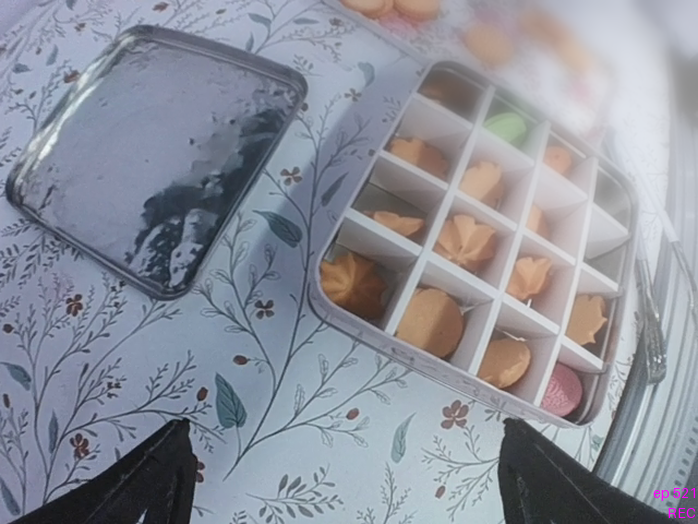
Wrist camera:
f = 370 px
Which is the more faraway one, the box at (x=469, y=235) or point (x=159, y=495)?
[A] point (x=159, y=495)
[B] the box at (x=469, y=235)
B
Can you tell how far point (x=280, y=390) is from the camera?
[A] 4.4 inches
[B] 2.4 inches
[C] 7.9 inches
C
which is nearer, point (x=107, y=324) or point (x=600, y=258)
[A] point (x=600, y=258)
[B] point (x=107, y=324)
B
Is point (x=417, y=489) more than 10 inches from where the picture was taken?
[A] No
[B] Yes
A
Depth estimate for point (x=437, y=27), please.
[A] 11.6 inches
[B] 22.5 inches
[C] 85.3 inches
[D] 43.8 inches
A
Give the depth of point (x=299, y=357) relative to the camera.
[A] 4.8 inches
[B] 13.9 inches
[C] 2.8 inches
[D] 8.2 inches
D
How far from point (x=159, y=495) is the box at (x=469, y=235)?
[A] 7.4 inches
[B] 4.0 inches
A
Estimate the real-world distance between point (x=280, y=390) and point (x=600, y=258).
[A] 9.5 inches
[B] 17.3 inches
A
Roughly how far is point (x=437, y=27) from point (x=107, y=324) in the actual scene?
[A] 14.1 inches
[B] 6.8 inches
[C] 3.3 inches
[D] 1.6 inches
A
